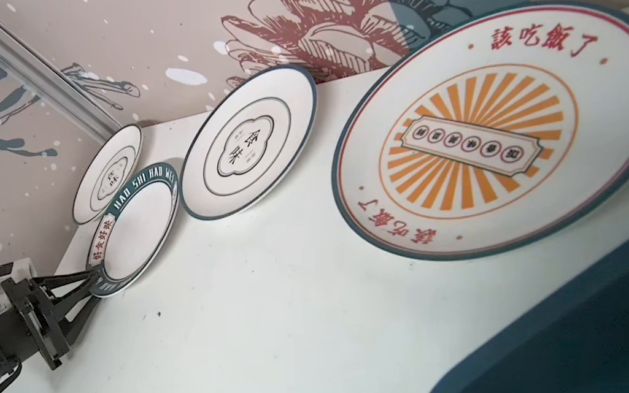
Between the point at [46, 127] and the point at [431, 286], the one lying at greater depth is the point at [46, 127].
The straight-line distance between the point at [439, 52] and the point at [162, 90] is 38.1 cm.
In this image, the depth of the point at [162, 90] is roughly 57.7 cm.
